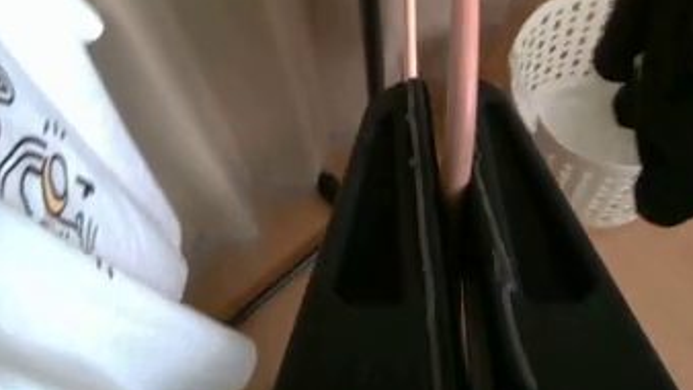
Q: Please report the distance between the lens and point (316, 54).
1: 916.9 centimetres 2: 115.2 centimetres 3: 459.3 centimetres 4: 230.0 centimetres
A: 2: 115.2 centimetres
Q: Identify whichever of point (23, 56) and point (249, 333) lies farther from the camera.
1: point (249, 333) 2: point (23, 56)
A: 1: point (249, 333)
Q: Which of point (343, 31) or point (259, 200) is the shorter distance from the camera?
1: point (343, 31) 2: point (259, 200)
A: 1: point (343, 31)
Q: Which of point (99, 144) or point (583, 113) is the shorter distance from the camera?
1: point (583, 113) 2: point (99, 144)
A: 2: point (99, 144)
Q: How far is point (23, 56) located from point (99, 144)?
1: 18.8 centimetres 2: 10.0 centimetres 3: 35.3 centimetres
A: 1: 18.8 centimetres
